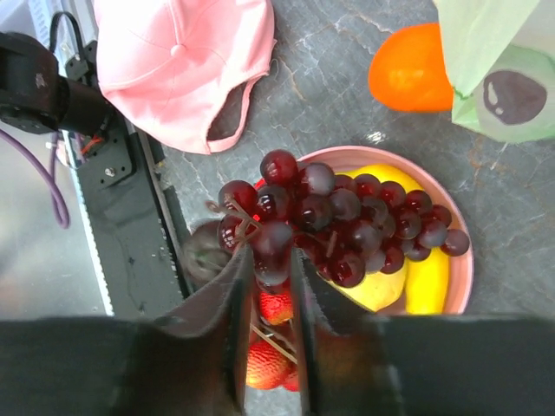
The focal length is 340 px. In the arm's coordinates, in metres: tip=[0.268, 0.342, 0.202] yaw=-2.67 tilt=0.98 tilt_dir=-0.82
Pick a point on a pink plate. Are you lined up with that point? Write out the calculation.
Pink plate: pixel (343, 158)
Where the gripper would land if lowered vertically: (271, 256)
Offset right in the picture ≈ 0.002 m
Offset up in the picture ≈ 0.074 m
Picture right, in the arm's axes = (cos(yaw), sin(yaw)) = (cos(-2.67), sin(-2.67)) = (-0.891, -0.454)
Picture up, in the arm's axes = (-sin(yaw), cos(yaw)) = (0.454, -0.891)
Move = offset right × picture right + offset up × picture up = 0.002 × (-0.891, -0.454) + 0.074 × (0.454, -0.891) = (0.032, -0.067) m
Target = tip + move = (0.268, 0.342) + (0.032, -0.067) = (0.300, 0.275) m
Distance to move = √(0.032² + (-0.067)²) = 0.074 m
Lined up (within 0.02 m)? 0.074 ≥ 0.02, so no
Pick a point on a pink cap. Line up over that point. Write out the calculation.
Pink cap: pixel (172, 58)
Where the gripper would land if lowered vertically: (271, 256)
Offset right in the picture ≈ -0.159 m
Offset up in the picture ≈ 0.181 m
Picture right, in the arm's axes = (cos(yaw), sin(yaw)) = (cos(-2.67), sin(-2.67)) = (-0.891, -0.454)
Picture up, in the arm's axes = (-sin(yaw), cos(yaw)) = (0.454, -0.891)
Move = offset right × picture right + offset up × picture up = -0.159 × (-0.891, -0.454) + 0.181 × (0.454, -0.891) = (0.224, -0.089) m
Target = tip + move = (0.268, 0.342) + (0.224, -0.089) = (0.492, 0.253) m
Distance to move = √(0.224² + (-0.089)²) = 0.241 m
Lined up already (within 0.02 m)? 0.241 ≥ 0.02, so no
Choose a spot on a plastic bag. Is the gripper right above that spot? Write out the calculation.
Plastic bag: pixel (498, 42)
Where the gripper would land if lowered vertically: (271, 256)
Offset right in the picture ≈ 0.082 m
Offset up in the picture ≈ 0.064 m
Picture right, in the arm's axes = (cos(yaw), sin(yaw)) = (cos(-2.67), sin(-2.67)) = (-0.891, -0.454)
Picture up, in the arm's axes = (-sin(yaw), cos(yaw)) = (0.454, -0.891)
Move = offset right × picture right + offset up × picture up = 0.082 × (-0.891, -0.454) + 0.064 × (0.454, -0.891) = (-0.044, -0.094) m
Target = tip + move = (0.268, 0.342) + (-0.044, -0.094) = (0.224, 0.248) m
Distance to move = √((-0.044)² + (-0.094)²) = 0.104 m
Lined up (within 0.02 m)? 0.104 ≥ 0.02, so no
